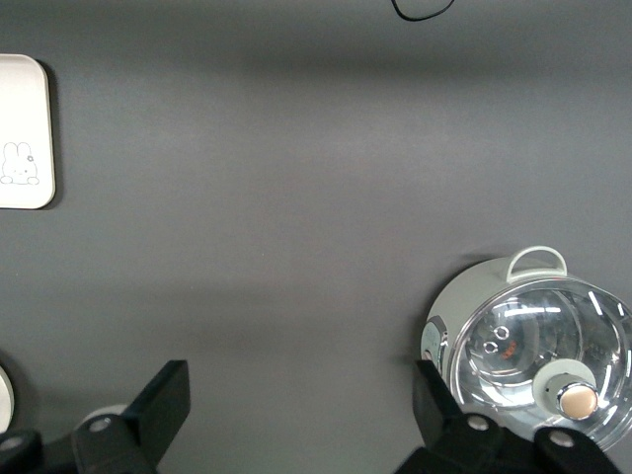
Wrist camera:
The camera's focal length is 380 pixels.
Is point x=518, y=363 in excess of 1.1 meters from the lens?
=> No
Does this frame include the lid knob?
=> Yes
